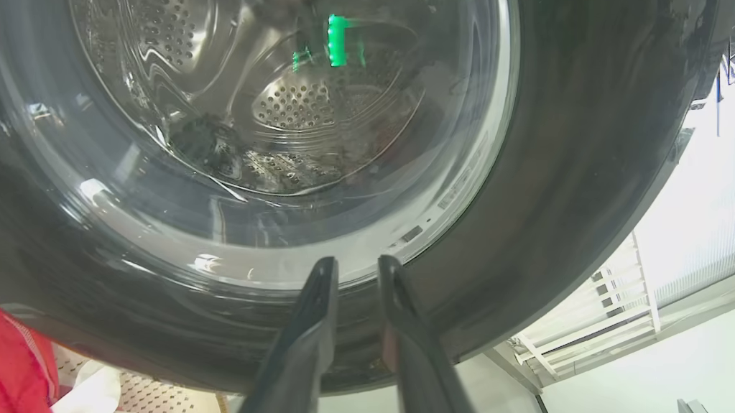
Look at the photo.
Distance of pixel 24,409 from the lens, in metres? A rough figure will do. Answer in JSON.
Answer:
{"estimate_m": 0.32}
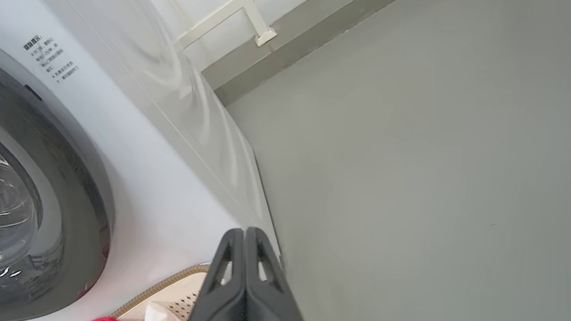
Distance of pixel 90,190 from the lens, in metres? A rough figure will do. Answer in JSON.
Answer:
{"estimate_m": 0.38}
